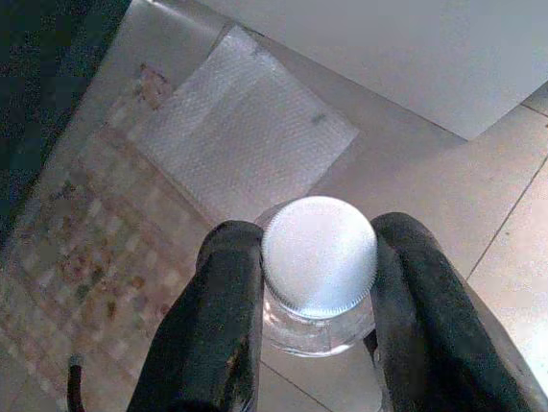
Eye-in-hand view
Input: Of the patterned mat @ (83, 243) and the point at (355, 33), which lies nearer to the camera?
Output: The point at (355, 33).
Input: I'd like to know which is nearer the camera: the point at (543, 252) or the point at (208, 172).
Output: The point at (543, 252).
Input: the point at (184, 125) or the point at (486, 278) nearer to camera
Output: The point at (486, 278).
